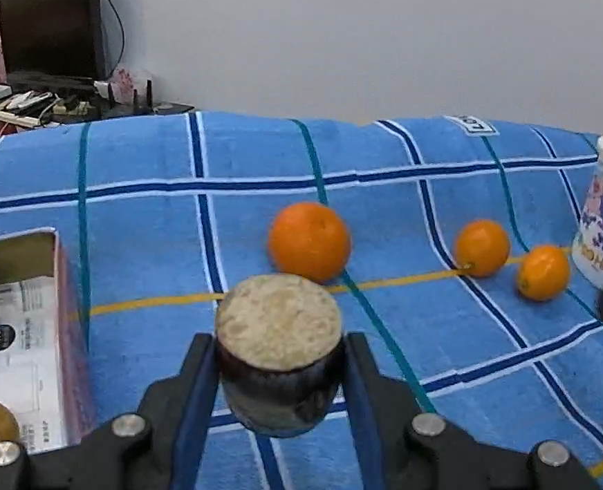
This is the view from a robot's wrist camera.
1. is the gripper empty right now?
No, it's holding a round item with a pale, flat top and dark sides.
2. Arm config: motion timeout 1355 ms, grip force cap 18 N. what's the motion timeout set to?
The motion timeout is 1355 ms.
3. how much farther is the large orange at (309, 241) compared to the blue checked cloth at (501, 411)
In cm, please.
5.5 centimeters.
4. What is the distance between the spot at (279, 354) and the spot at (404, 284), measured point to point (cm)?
16.7 centimeters.
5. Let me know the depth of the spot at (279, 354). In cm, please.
10.4 centimeters.
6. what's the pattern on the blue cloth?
crossing stripes, plaid style
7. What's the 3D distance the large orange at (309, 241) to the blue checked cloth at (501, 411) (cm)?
13.8 centimeters.
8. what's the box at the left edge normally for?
It's for holding or storing things.
